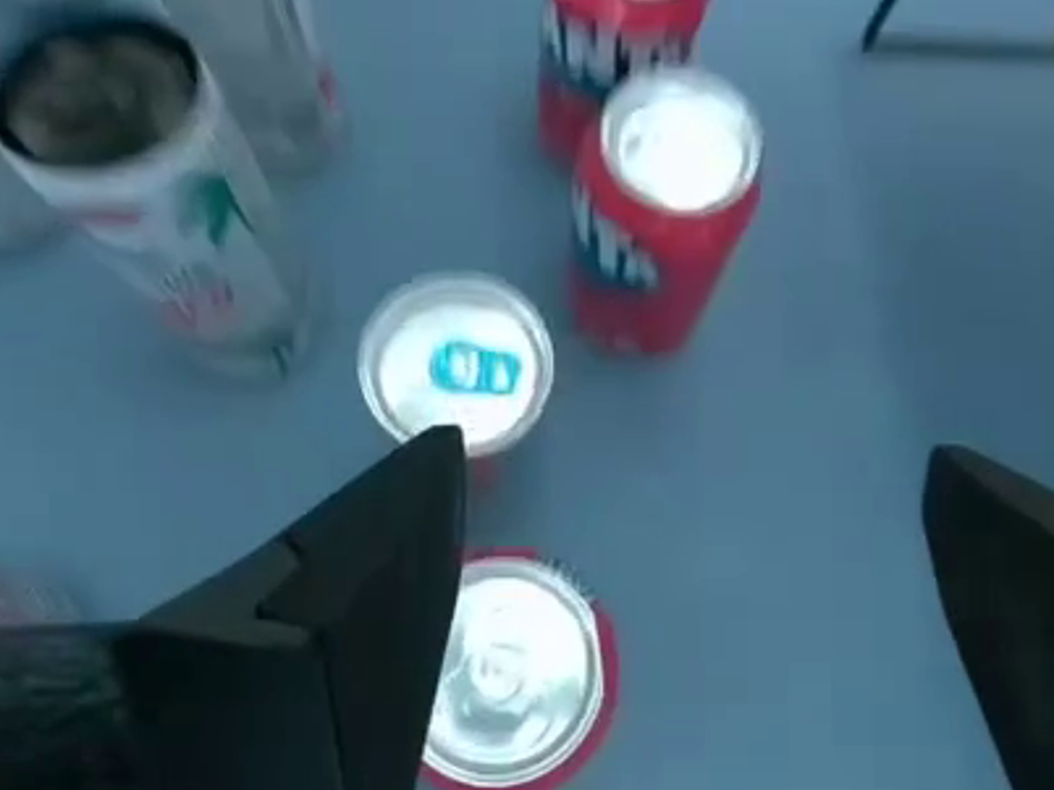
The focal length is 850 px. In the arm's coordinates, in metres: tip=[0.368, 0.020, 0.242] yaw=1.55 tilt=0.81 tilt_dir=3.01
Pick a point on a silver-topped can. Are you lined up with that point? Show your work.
Silver-topped can: pixel (111, 122)
Spot straight below the gripper: (583, 664)
Error right in the image ≈ -0.146 m
Error up in the image ≈ 0.127 m
Image right, in the arm's axes = (cos(yaw), sin(yaw)) = (cos(1.55), sin(1.55)) = (0.021, 1.000)
Image up, in the arm's axes = (-sin(yaw), cos(yaw)) = (-1.000, 0.021)
Move = error right × image right + error up × image up = -0.146 × (0.021, 1.000) + 0.127 × (-1.000, 0.021) = (-0.130, -0.143) m
Goal = tip + move = (0.368, 0.020) + (-0.130, -0.143) = (0.238, -0.123) m
Distance to move = √((-0.130)² + (-0.143)²) = 0.193 m
Lined up (within 0.02 m)? 0.193 ≥ 0.02, so no
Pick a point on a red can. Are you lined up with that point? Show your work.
Red can: pixel (669, 150)
Spot straight below the gripper: (583, 664)
Error right in the image ≈ 0.016 m
Error up in the image ≈ 0.150 m
Image right, in the arm's axes = (cos(yaw), sin(yaw)) = (cos(1.55), sin(1.55)) = (0.021, 1.000)
Image up, in the arm's axes = (-sin(yaw), cos(yaw)) = (-1.000, 0.021)
Move = error right × image right + error up × image up = 0.016 × (0.021, 1.000) + 0.150 × (-1.000, 0.021) = (-0.150, 0.019) m
Goal = tip + move = (0.368, 0.020) + (-0.150, 0.019) = (0.218, 0.039) m
Distance to move = √((-0.150)² + 0.019²) = 0.151 m
Lined up (within 0.02 m)? 0.151 ≥ 0.02, so no
